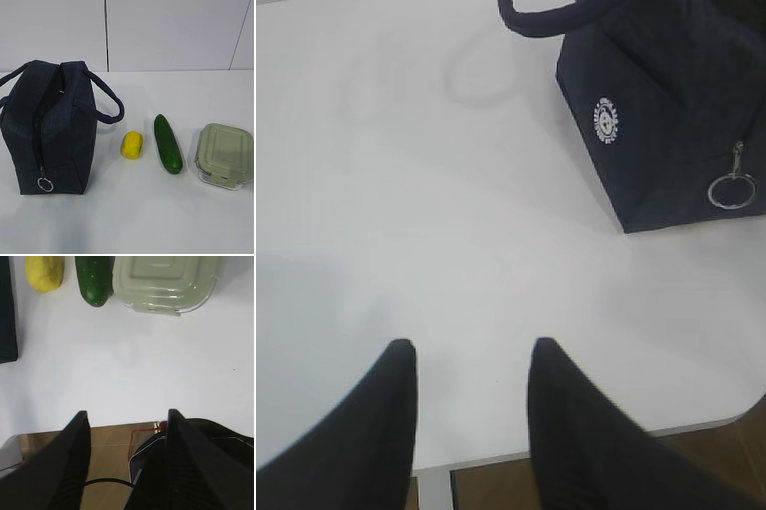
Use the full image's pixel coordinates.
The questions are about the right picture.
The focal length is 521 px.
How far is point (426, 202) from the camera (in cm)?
43.0
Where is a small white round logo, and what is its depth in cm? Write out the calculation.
Location: (607, 119)
Endpoints: (602, 98), (609, 144)
Size in the image = √((609 - 602)² + (144 - 98)²) = 47 px
True size ≈ 3.3 cm
Depth = focal length × true size / size in the image = 521 × 3.3 / 47 = 36.6 cm
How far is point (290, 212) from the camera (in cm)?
43.8
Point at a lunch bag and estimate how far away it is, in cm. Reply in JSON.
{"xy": [664, 117], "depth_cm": 31.3}
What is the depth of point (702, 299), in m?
0.358
